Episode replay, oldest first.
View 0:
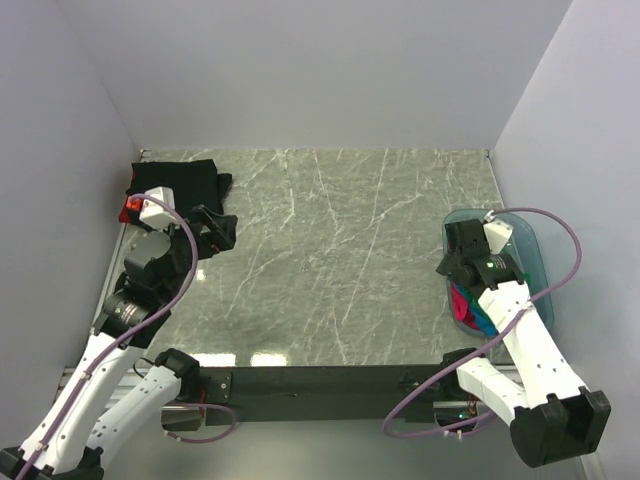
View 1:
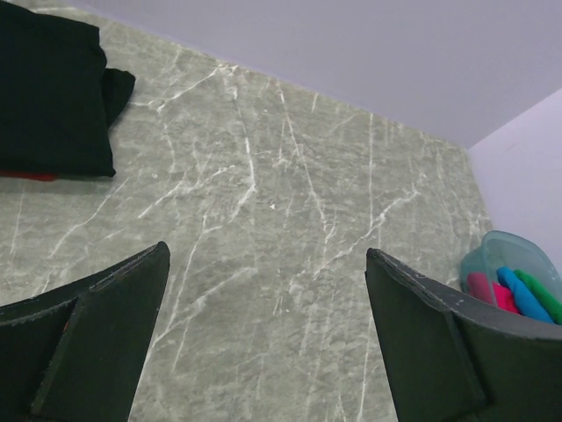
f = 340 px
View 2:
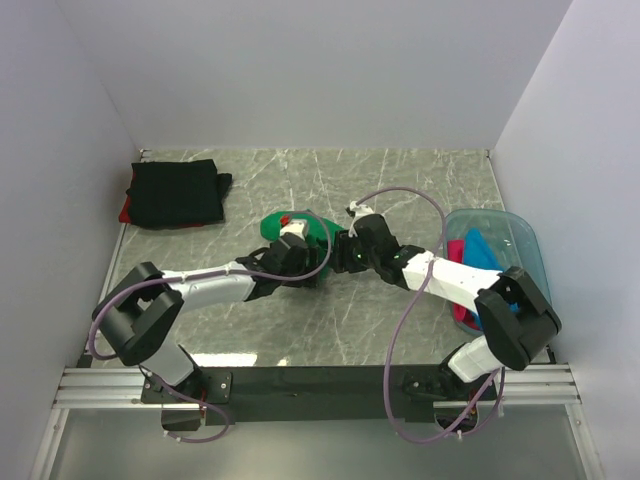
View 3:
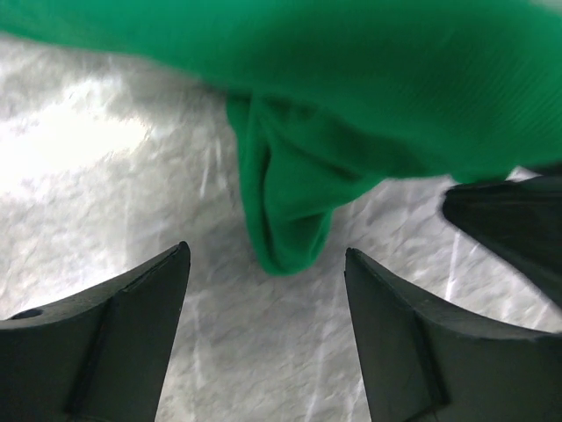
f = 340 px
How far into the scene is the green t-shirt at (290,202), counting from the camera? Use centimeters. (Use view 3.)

14.8cm.

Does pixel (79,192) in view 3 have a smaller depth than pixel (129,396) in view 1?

No.

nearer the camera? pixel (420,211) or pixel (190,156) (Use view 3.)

Pixel (190,156).

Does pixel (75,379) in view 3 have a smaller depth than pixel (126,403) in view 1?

Yes.

